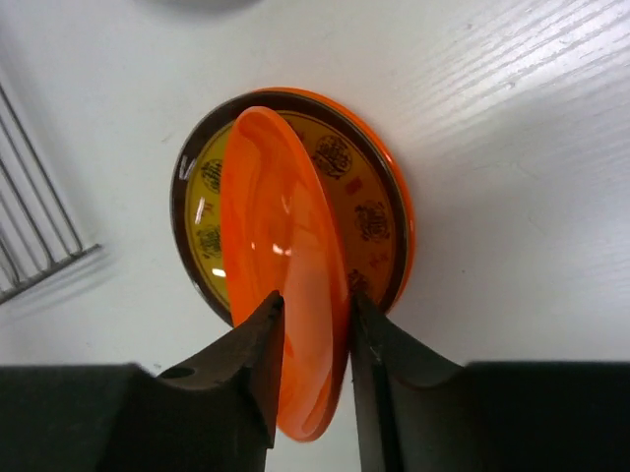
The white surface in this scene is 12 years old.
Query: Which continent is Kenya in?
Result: Kenya is in Africa.
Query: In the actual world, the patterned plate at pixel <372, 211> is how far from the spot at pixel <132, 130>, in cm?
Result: 18.7 cm
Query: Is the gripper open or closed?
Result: The gripper is closed on the edge of an orange dish.
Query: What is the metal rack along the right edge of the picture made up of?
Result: The metal rack is along the left edge, not the right, and it is made up of thin parallel bars.
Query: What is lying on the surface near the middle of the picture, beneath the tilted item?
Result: a yellow patterned plate
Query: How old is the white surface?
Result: The white surface is 12 years old.
